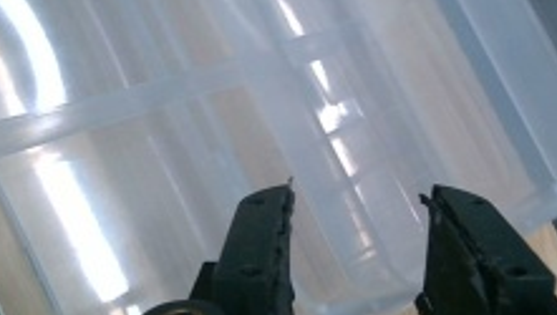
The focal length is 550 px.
the surface at (177, 11) depth value (centimetres) = 37.0
viewer distance to the surface at (170, 26) (centimetres) = 36.5
nearest to cam (the surface at (177, 210)|the surface at (235, 303)) = surface at (235, 303)
camera depth of the surface at (56, 124) (centimetres) = 32.1
the surface at (354, 248) z distance from camera (centimetres) = 35.0
depth at the surface at (79, 205) (centimetres) = 30.8
